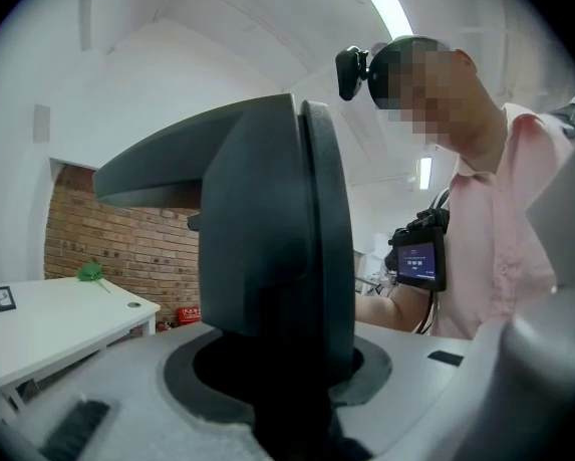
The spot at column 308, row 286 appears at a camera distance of 0.062 m.
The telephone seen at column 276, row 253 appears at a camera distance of 0.062 m.
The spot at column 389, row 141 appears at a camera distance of 1.882 m.
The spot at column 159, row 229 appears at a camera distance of 0.871 m.
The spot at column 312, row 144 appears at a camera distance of 0.069 m.
